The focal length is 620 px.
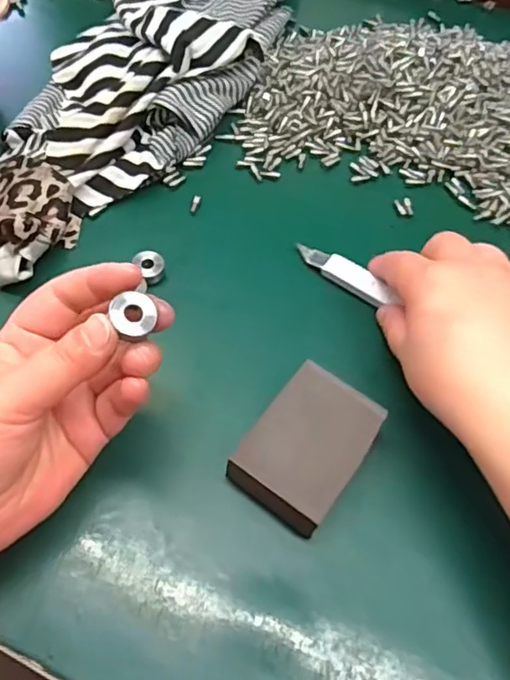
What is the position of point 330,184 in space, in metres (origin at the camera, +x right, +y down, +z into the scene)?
(0.053, -0.109, 0.427)

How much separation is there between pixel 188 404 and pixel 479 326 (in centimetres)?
15.5

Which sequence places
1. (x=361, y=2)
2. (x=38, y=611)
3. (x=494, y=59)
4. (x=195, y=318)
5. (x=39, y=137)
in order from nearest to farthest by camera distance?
(x=38, y=611)
(x=195, y=318)
(x=39, y=137)
(x=494, y=59)
(x=361, y=2)

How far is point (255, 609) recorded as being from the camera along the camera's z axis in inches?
11.28

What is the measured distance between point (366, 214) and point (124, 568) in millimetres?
264

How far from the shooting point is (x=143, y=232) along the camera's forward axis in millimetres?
393

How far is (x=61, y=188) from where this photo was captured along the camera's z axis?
37.1cm

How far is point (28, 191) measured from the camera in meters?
0.36

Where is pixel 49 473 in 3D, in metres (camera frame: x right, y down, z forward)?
(-0.088, 0.056, 0.264)

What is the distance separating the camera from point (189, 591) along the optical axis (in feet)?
0.94

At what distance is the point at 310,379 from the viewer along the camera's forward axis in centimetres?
31.2

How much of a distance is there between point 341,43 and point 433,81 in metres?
0.08

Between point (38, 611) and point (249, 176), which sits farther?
point (249, 176)

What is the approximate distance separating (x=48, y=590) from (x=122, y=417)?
8.4 centimetres

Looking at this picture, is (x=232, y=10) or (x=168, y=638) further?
(x=232, y=10)

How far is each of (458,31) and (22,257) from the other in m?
0.40

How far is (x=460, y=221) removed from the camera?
0.42m

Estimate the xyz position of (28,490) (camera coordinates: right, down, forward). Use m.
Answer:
(-0.095, 0.062, 0.257)

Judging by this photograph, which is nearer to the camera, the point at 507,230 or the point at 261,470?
the point at 261,470

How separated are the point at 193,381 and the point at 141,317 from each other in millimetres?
104

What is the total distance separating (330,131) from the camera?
0.45m

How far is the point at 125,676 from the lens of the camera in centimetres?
27.0

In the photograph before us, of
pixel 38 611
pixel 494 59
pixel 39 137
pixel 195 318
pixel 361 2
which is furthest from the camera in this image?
pixel 361 2
